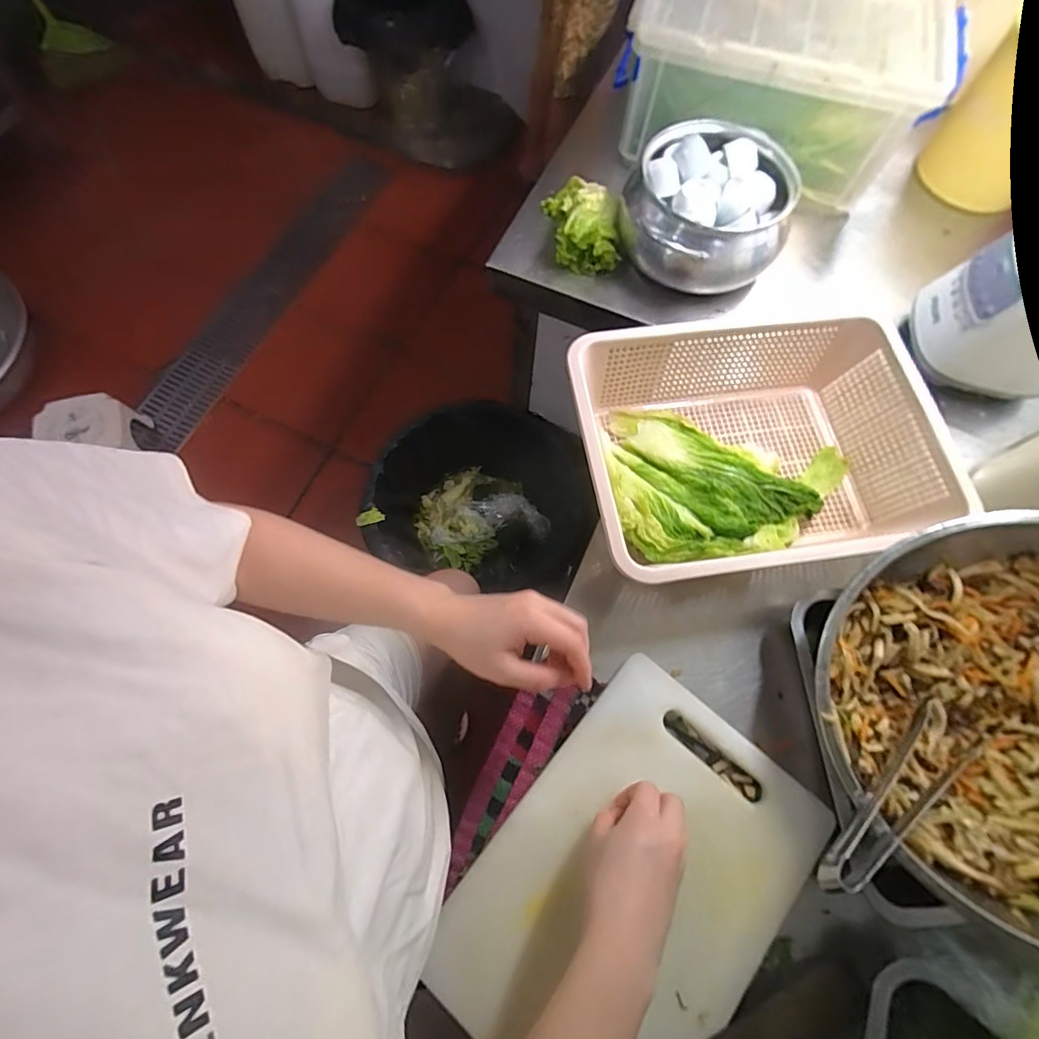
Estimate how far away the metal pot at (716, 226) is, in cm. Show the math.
Opposite edges: (619, 206), (797, 205)
Physical size ~ 22.5 cm
Size in the image = sqrt((797 - 619)**2 + (206 - 205)**2) = 178 px
Focal length ~ 490 px
Distance = focal length * physical size / size in the image = 490 * 22.5 / 178 = 61.9 cm
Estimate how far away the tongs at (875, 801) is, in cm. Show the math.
Opposite edges: (940, 707), (817, 881)
Physical size ~ 15.9 cm
Size in the image = sqrt((940 - 817)**2 + (881 - 707)**2) = 213 px
Distance = focal length * physical size / size in the image = 490 * 15.9 / 213 = 36.6 cm
